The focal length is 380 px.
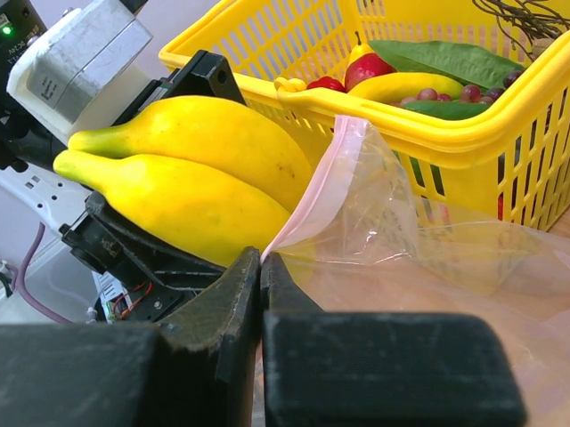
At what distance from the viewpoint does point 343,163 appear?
158 millimetres

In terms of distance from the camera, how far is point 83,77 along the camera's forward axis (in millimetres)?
145

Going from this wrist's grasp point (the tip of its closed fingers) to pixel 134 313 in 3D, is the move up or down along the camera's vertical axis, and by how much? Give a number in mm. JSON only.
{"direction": "down", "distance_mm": 125}

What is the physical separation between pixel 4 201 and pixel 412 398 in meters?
0.870

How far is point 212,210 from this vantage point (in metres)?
0.151

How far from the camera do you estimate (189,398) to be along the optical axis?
51 mm

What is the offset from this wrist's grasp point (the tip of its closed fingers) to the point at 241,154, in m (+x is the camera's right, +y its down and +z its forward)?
(-0.009, -0.043, 0.015)

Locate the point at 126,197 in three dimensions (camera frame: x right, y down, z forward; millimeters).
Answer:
(-62, -7, 148)

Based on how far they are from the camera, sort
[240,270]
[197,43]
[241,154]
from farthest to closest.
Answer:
[197,43], [241,154], [240,270]

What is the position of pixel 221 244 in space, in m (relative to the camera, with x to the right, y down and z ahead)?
(-0.026, 0.012, 0.156)

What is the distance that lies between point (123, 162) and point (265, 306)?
9.5 centimetres

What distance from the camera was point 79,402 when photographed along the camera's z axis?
0.029 m

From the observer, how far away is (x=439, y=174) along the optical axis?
21.7 centimetres

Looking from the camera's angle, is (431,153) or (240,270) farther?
(431,153)

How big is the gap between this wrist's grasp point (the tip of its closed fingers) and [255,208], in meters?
0.021

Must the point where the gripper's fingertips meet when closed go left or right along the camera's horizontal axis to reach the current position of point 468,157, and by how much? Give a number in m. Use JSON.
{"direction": "right", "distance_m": 0.099}

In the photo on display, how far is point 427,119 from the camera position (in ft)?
0.615

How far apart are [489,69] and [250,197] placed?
0.390 m

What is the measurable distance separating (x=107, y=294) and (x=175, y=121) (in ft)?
1.710

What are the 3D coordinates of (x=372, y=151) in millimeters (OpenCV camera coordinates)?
(39, -27, 170)

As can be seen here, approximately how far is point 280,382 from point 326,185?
122 millimetres

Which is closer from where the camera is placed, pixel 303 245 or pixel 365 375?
pixel 365 375

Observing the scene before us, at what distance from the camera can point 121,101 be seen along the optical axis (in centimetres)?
19.0

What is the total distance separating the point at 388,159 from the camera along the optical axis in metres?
0.178

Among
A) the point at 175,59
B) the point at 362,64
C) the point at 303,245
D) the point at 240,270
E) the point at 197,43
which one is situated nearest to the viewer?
the point at 240,270

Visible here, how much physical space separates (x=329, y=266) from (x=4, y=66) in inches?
7.39
